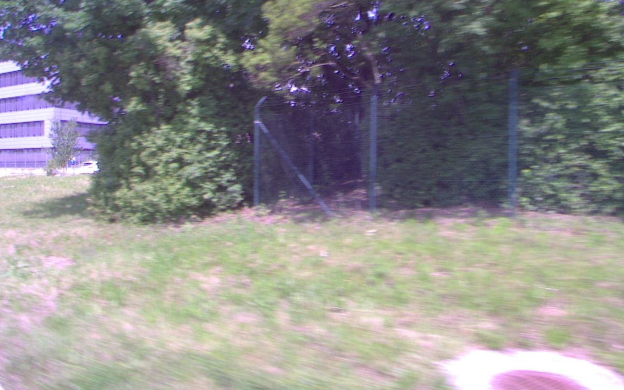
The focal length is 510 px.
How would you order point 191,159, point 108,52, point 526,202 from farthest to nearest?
1. point 191,159
2. point 108,52
3. point 526,202

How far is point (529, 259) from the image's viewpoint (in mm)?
6603

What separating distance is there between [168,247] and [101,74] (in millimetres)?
4653

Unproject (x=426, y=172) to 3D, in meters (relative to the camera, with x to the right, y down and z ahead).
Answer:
(2.41, -0.45, 10.64)

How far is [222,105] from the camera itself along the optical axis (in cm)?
1179

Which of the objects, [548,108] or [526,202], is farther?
[526,202]

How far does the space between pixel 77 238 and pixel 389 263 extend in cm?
619

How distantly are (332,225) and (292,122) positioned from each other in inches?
258

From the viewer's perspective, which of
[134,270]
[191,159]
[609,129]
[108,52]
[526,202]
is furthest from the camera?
[191,159]

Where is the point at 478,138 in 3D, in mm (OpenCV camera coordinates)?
(3297, -1076, 9917)

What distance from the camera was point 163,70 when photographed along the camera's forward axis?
37.6 feet

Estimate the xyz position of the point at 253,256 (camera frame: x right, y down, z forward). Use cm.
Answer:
(-81, 84, 731)

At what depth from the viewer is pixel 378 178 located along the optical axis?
36.7 feet

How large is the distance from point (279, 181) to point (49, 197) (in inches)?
310

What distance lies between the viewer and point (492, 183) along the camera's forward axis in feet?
35.3

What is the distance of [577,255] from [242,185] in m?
7.87

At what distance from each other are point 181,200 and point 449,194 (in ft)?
18.3

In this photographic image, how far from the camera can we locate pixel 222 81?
37.7ft

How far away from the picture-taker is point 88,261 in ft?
24.0

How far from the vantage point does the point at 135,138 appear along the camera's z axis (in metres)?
11.1

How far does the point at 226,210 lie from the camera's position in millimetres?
11973

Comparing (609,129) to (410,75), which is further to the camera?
(410,75)

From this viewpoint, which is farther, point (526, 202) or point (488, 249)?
point (526, 202)
